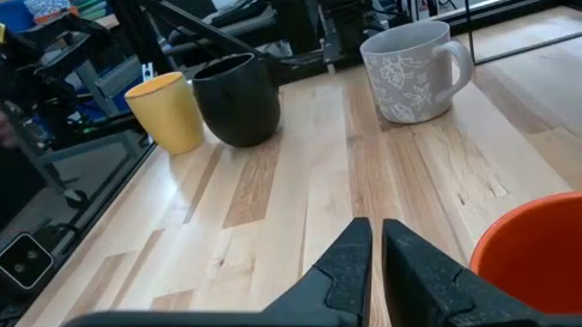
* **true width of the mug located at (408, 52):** 11.1 centimeters
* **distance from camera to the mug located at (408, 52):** 40.9 centimeters
